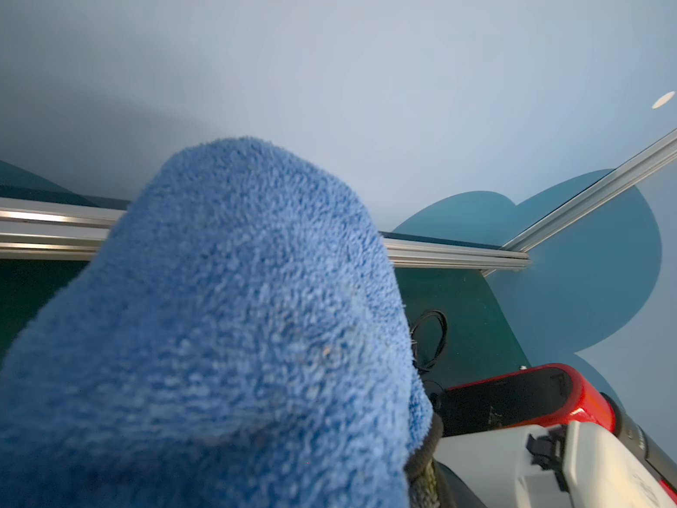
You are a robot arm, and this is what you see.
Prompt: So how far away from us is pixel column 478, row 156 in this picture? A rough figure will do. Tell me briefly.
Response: Close to 40 centimetres.

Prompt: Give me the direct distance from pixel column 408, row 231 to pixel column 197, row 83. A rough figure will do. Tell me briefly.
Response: Best guess: 38 centimetres.

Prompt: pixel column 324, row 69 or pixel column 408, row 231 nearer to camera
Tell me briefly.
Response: Looks like pixel column 324, row 69.

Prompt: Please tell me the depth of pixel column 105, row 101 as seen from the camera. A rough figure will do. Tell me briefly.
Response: About 21 centimetres from the camera.

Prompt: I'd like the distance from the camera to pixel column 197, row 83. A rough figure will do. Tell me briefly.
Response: It's roughly 22 centimetres from the lens.

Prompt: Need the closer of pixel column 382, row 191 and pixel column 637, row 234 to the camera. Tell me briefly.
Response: Pixel column 382, row 191, by the look of it.

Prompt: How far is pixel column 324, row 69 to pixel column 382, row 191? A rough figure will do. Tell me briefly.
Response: approx 19 centimetres

